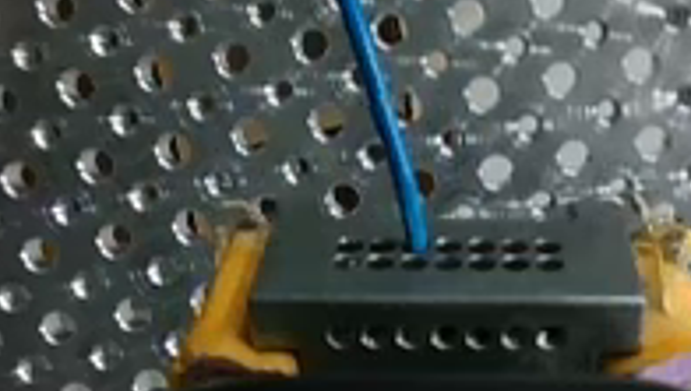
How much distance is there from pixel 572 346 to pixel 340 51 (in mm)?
162

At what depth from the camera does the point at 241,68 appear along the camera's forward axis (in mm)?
271

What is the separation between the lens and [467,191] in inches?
10.52

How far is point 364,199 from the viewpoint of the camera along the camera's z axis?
10.65 inches

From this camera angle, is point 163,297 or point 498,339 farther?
point 163,297

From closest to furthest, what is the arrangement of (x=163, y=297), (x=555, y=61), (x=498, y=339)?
(x=498, y=339), (x=555, y=61), (x=163, y=297)

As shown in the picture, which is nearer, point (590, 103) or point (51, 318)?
point (590, 103)

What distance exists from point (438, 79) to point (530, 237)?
0.146 m

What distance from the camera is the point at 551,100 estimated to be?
0.855 feet

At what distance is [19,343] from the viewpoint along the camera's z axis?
0.288 metres

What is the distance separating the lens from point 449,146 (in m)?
0.266

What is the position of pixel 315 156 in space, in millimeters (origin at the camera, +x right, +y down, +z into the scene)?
(-8, -10, 270)

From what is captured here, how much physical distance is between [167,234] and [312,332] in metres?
0.167

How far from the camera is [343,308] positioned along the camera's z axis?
0.374 feet

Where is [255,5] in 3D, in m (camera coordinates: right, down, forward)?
(-0.022, -0.047, 0.266)

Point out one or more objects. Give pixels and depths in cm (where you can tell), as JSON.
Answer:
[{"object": "blue cable", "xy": [354, 33]}, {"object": "black connector", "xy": [407, 297], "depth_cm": 11.3}]

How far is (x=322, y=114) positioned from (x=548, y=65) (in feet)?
0.191

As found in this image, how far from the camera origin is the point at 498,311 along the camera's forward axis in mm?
112
